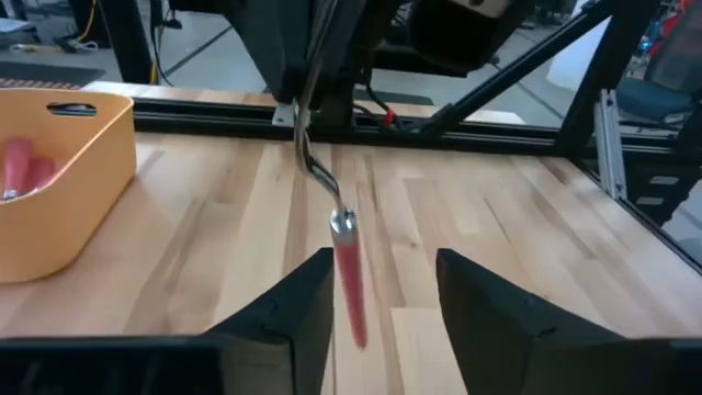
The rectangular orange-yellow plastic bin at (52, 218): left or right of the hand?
left

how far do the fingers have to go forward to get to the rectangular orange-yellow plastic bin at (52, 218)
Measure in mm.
129 millimetres

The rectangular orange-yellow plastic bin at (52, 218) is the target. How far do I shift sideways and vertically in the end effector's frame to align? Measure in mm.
left by 222 millimetres; down by 41 millimetres

